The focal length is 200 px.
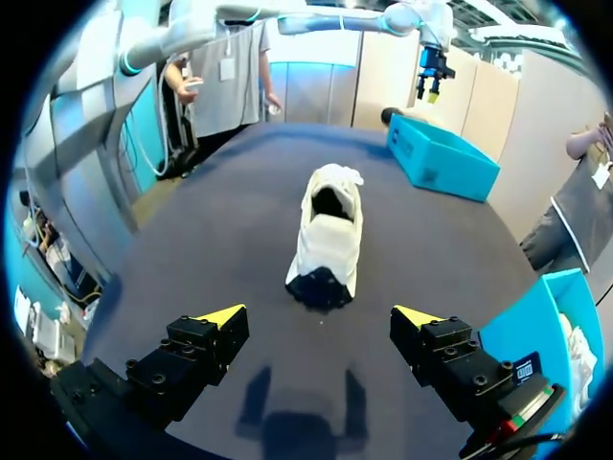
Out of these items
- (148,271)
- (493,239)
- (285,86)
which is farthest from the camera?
(285,86)

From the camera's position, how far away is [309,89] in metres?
1.633

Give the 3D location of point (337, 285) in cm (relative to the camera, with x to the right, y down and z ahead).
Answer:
(1.9, 5.3, 21.2)

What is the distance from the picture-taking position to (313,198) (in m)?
0.259

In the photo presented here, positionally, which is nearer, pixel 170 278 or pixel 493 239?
pixel 170 278

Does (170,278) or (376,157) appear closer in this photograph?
(170,278)

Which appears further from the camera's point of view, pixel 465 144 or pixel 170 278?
pixel 465 144

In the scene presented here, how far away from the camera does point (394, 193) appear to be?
0.467 metres

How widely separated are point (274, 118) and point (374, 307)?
86.12 inches

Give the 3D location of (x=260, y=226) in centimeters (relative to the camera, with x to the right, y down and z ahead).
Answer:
(-10.6, -1.6, 34.5)

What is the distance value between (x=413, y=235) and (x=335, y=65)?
6.279 ft

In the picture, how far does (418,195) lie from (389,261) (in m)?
0.265

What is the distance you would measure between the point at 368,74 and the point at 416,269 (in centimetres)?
202.6

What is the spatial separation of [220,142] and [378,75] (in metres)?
1.677

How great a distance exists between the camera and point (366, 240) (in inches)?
13.44

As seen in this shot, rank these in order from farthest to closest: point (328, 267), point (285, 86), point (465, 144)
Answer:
point (285, 86) > point (465, 144) > point (328, 267)

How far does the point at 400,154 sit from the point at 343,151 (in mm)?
196

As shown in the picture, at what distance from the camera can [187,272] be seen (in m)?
0.260

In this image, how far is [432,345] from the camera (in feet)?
0.196

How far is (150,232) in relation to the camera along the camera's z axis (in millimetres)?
309

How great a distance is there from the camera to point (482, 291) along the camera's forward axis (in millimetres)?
267

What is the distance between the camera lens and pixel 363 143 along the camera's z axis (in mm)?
740

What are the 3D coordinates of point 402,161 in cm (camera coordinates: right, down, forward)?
(26.6, -23.9, 58.2)
